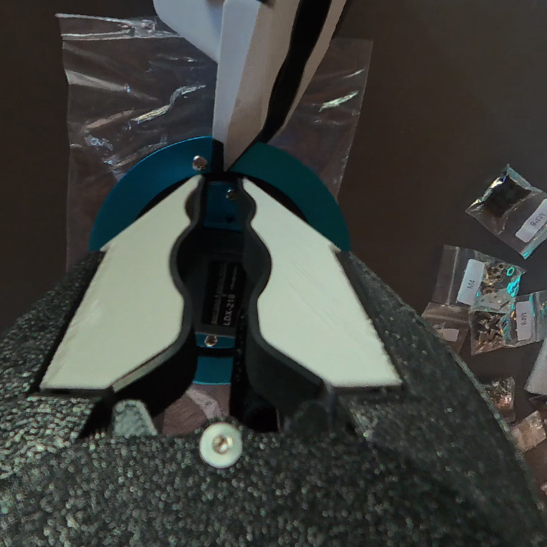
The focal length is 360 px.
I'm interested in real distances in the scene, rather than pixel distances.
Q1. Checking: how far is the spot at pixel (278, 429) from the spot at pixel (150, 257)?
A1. The distance is about 0.099 metres.

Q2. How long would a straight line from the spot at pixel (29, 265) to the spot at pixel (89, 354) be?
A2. They're about 0.198 metres apart.

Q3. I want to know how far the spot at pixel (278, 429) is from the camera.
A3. It's roughly 0.157 metres from the lens.

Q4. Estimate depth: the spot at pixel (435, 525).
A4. The spot at pixel (435, 525) sits about 0.053 metres away.

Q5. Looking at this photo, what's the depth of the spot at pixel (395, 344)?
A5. It's roughly 0.077 metres from the lens.

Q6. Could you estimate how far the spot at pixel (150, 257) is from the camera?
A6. Estimated at 0.089 metres.

